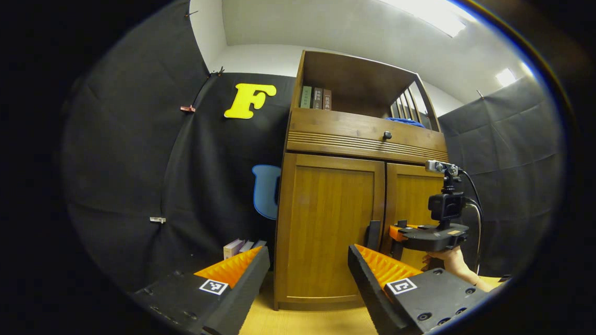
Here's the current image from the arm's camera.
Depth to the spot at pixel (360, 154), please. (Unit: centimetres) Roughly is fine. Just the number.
42

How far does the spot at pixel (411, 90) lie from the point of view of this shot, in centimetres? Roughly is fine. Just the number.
66

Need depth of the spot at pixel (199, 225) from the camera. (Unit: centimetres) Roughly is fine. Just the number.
73

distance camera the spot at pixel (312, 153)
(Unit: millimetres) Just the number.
433

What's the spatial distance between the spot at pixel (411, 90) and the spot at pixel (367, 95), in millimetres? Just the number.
279

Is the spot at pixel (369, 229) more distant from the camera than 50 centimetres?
no

